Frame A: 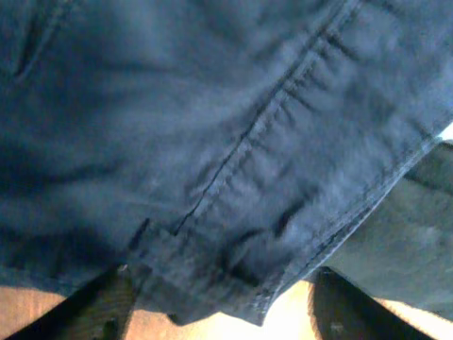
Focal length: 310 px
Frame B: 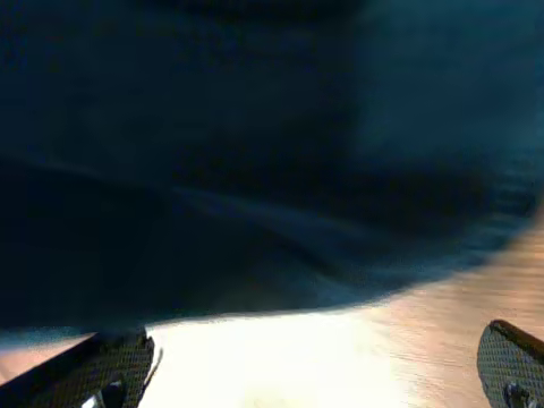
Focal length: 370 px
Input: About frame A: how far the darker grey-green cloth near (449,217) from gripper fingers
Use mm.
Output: My estimate: 82 mm.
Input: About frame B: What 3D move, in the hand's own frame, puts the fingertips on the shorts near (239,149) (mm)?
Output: The fingertips need to go 23 mm left, 39 mm up and 40 mm forward.
